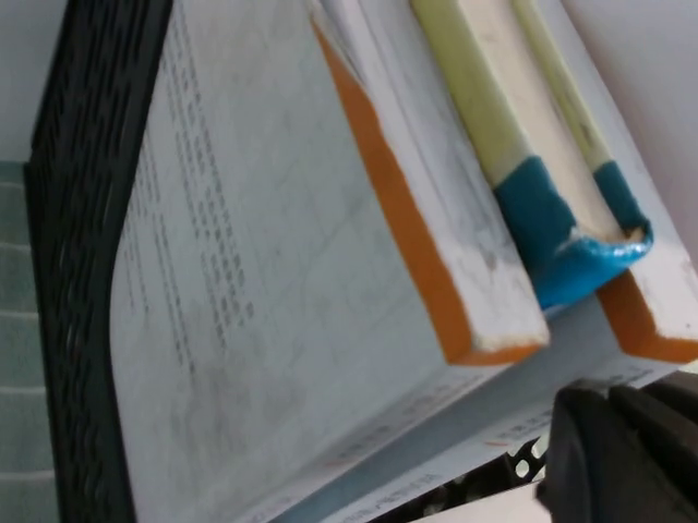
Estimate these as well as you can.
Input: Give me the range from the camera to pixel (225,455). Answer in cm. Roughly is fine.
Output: The depth is 15 centimetres.
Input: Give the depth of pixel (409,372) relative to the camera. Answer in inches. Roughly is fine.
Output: It's 4 inches away.
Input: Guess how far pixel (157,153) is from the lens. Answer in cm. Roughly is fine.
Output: The camera is 19 centimetres from pixel (157,153).
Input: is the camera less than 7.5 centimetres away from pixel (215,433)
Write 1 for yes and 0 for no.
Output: 0
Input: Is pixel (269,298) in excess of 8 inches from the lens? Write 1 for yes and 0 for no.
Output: 0
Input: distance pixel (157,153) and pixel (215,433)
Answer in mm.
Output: Best guess: 84 millimetres.
